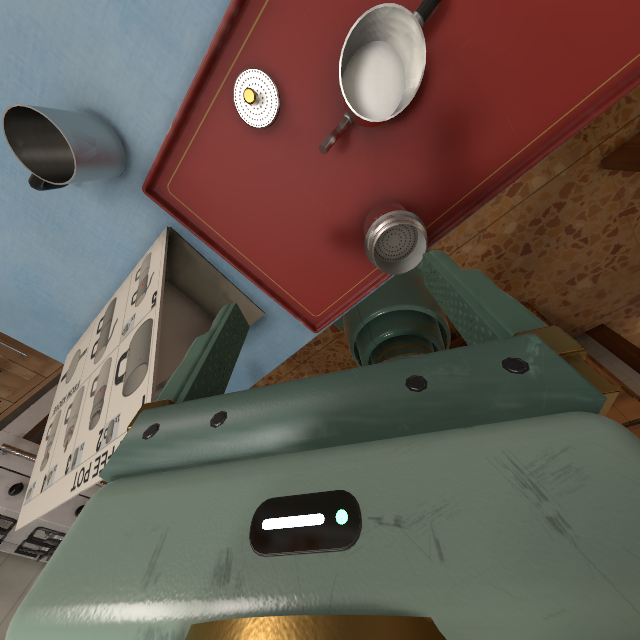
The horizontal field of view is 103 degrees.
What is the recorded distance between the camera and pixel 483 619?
0.03 meters

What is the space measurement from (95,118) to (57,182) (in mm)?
89

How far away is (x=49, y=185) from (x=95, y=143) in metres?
0.09

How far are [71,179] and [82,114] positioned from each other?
3.14 inches

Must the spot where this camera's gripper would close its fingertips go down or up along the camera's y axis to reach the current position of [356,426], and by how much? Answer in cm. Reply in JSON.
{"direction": "down", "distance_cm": 3.8}

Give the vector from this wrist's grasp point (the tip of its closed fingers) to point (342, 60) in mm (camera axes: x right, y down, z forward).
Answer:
(14, -199, 57)

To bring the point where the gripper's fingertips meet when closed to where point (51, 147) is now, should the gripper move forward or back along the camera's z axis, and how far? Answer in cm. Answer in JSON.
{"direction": "forward", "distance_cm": 14.4}

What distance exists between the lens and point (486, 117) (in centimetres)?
27.0

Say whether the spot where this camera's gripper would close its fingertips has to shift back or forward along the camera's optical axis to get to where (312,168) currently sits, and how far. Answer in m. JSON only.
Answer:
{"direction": "forward", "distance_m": 0.157}

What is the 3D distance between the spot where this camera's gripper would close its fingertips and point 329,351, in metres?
1.41

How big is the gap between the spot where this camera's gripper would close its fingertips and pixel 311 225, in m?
0.23

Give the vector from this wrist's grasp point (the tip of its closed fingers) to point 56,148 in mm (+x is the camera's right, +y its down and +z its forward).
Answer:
(-319, -189, 149)

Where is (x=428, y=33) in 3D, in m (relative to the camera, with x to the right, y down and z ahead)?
(0.103, -0.272, 0.240)

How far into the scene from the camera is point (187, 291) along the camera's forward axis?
1.401 ft

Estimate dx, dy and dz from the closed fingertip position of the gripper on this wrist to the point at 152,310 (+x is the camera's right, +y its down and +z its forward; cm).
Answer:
(-20.3, 0.5, 14.6)

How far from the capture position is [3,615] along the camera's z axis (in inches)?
43.07

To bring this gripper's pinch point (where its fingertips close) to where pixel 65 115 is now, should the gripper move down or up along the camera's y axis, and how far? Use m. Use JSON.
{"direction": "up", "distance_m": 0.196}

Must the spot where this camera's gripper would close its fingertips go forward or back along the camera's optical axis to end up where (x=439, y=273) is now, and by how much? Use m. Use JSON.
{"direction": "back", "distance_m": 0.035}

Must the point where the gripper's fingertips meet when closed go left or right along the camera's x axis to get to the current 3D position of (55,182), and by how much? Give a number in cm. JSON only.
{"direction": "left", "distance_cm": 29.6}

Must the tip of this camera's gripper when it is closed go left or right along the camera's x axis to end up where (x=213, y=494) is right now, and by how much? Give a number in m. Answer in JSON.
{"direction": "left", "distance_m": 0.026}
